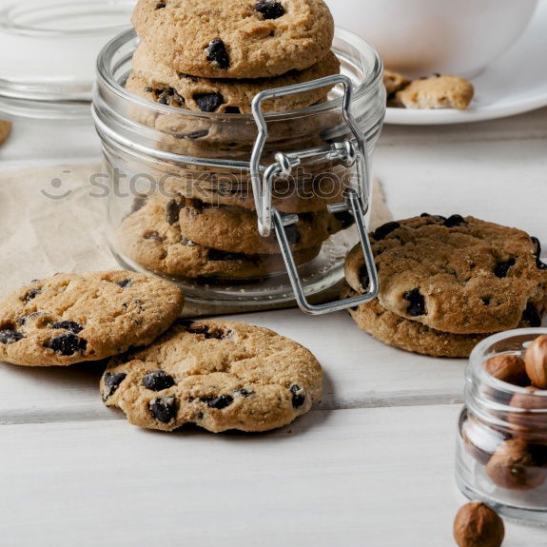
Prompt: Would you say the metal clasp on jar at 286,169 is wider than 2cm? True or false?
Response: true

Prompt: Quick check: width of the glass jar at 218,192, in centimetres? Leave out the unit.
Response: 8.0

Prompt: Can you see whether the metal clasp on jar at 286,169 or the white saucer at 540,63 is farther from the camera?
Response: white saucer

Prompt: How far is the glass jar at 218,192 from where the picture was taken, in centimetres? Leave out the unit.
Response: 55.9

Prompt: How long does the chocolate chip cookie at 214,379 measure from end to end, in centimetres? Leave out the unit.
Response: 6.4

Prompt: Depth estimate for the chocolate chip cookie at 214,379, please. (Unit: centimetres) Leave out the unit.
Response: 52.6

